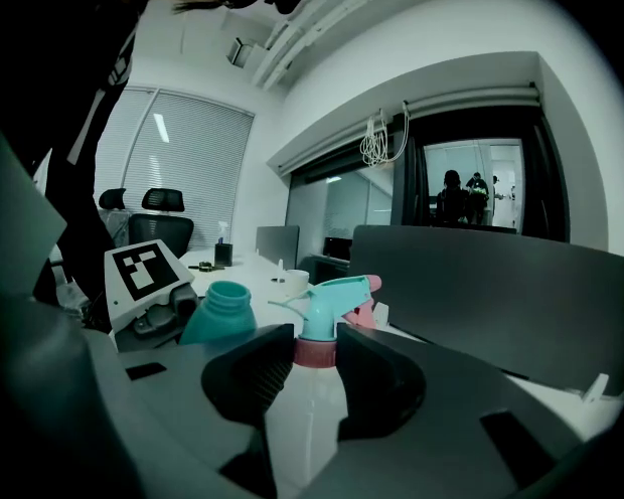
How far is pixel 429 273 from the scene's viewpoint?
10.34 inches

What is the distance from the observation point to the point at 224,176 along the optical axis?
4.476 ft

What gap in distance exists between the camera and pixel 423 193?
2.427 feet

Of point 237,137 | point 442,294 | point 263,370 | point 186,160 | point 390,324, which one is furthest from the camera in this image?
point 237,137

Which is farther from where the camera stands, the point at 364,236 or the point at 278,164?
the point at 278,164

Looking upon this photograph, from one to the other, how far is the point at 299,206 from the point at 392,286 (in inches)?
64.99

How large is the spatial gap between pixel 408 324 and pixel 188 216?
1.766m

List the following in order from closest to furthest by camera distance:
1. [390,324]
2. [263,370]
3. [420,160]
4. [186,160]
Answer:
[263,370] < [390,324] < [420,160] < [186,160]

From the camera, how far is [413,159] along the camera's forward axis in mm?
645

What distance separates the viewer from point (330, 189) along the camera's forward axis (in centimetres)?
162.3

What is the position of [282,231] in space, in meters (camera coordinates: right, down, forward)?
(-0.170, -0.101, 0.862)

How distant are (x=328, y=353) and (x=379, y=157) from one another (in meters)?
0.883

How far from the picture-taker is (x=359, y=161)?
116.2 cm

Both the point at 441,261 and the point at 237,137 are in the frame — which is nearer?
the point at 441,261

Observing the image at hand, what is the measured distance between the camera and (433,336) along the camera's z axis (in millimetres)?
240

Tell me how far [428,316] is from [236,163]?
6.137ft

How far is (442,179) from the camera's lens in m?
0.717

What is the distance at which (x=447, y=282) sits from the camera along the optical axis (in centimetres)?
23.2

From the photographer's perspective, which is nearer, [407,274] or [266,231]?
[407,274]

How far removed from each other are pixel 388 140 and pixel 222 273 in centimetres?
118.9

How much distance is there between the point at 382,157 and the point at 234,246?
5.007 ft

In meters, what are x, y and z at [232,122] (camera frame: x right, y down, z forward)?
(-0.861, -1.379, 1.264)

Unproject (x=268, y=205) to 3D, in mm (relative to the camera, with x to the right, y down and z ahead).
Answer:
(-500, -499, 1669)
